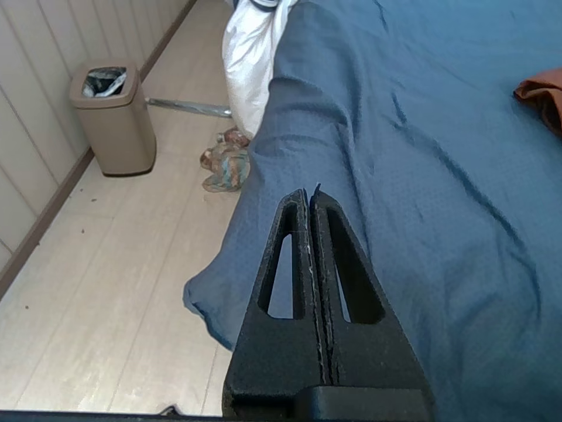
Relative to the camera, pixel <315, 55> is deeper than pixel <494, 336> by 21 centimeters.
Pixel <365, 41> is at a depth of 63 centimeters.
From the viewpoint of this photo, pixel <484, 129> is 51 centimeters away.
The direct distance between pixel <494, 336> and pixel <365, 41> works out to 47 centimeters.
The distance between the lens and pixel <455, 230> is 41 centimeters.
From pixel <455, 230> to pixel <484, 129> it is 18 centimeters.
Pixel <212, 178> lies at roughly 119 centimeters from the camera.
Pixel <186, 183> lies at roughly 118 centimeters from the camera.
